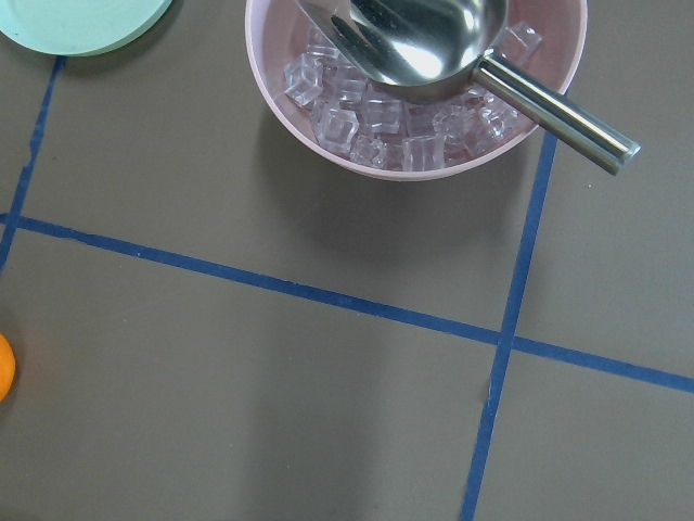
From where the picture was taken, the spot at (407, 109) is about three hundred thirty-two millimetres away.
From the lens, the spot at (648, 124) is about three hundred seventy millimetres away.
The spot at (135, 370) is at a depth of three hundred eighty-eight millimetres.
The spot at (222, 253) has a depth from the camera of three hundred ninety millimetres.
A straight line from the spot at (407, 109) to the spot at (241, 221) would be one hundred fifty-three millimetres long.
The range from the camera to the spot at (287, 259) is three hundred eighty-five millimetres.
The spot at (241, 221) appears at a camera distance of three hundred ninety-one millimetres.
